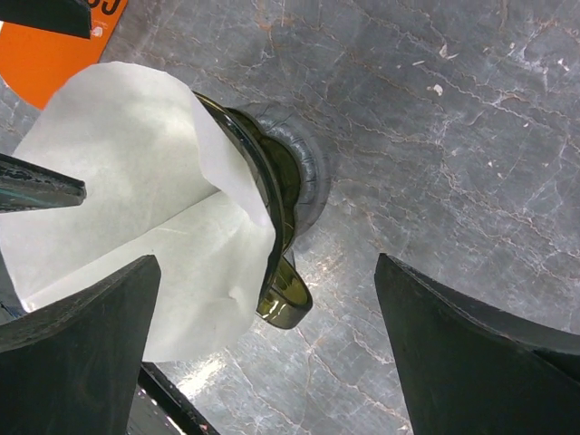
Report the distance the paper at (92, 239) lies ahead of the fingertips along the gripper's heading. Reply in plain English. For the fingertips to be even with the paper at (92, 239), the arm must advance 0.01 m.
